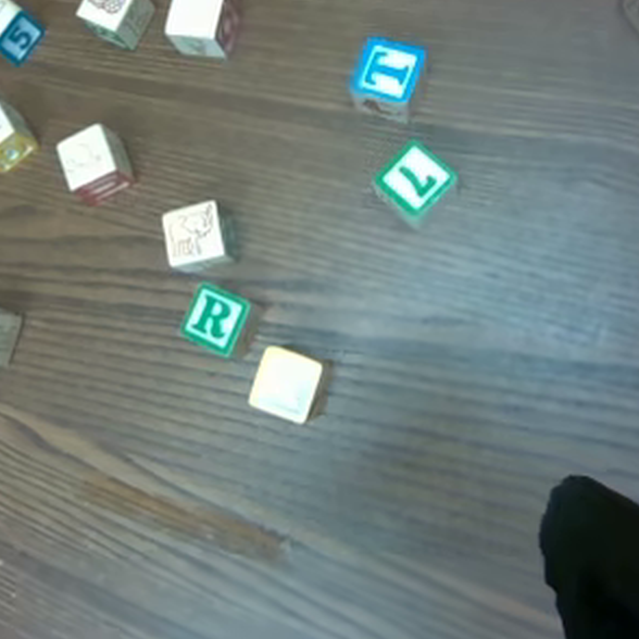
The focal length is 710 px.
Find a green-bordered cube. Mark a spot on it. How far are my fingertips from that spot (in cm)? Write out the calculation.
Where the fingertips would meet: pixel (216, 510), depth ~ 9.5 cm
Green-bordered cube: pixel (414, 179), depth ~ 34.0 cm
Ahead = object depth - fingertip depth = 34.0 - 9.5 = 24.5 cm
Right of the fingertips ~ 9.5 cm
Down from the fingertips ~ -7.0 cm
Total distance = sqrt(ahead**2 + right**2 + down**2) = sqrt(24.5**2 + 9.5**2 + (-7.0)**2) = 27.2 cm
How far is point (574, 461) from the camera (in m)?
0.33
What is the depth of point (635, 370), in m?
0.32
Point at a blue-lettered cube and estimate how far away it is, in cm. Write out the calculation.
Pixel: (390, 66)
Edge pixels: (377, 113), (395, 44)
Apparent size = sqrt((395 - 377)**2 + (113 - 44)**2) = 71 px
Actual size ~ 3.5 cm
Distance from the camera = focal length * actual size / apparent size = 710 * 3.5 / 71 = 35.0 cm
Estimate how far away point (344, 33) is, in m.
0.39
